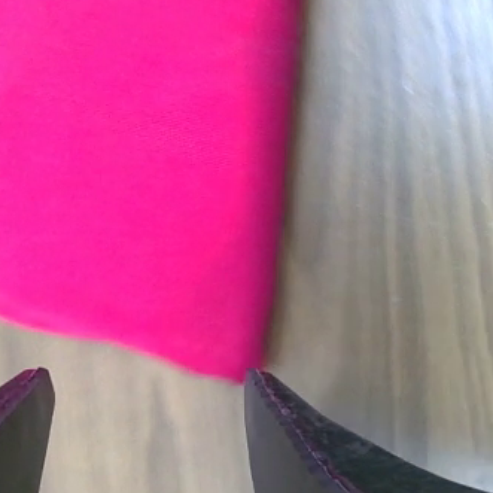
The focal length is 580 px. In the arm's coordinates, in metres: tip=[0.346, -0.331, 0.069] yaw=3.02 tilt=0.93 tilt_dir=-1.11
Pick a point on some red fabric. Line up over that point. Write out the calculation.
Red fabric: pixel (37, 137)
Going straight down, the gripper lands at: (223, 354)
Gap right in the image ~ -0.074 m
Gap up in the image ~ 0.071 m
Image right, in the arm's axes = (cos(yaw), sin(yaw)) = (cos(3.02), sin(3.02)) = (-0.993, 0.121)
Image up, in the arm's axes = (-sin(yaw), cos(yaw)) = (-0.121, -0.993)
Move = gap right * image right + gap up * image up = -0.074 * (-0.993, 0.121) + 0.071 * (-0.121, -0.993) = (0.065, -0.079) m
Goal = tip + move = (0.346, -0.331) + (0.065, -0.079) = (0.411, -0.410) m
Length of the move = sqrt(0.065**2 + (-0.079)**2) = 0.102 m
Lined up to begin with (within 0.02 m)? 0.102 >= 0.02, so no
